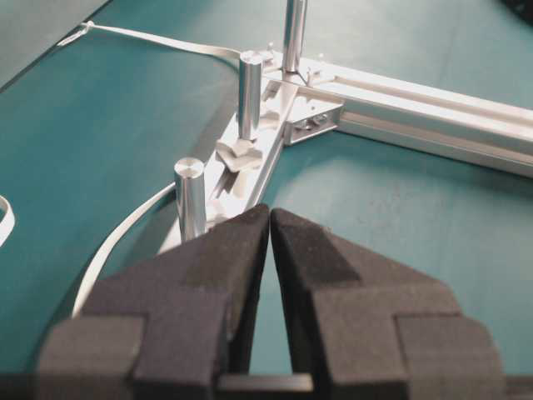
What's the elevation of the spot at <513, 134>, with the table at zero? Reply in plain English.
It's 29 mm up.
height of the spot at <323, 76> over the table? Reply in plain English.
Its height is 31 mm.
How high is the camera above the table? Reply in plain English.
The camera is at 229 mm.
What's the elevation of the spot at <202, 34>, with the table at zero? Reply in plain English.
It's 0 mm up.
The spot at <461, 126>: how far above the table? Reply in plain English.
It's 27 mm up.
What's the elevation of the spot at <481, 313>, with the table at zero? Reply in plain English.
Its height is 0 mm.
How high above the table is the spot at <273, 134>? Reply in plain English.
Its height is 29 mm.
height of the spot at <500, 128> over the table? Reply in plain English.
It's 29 mm up.
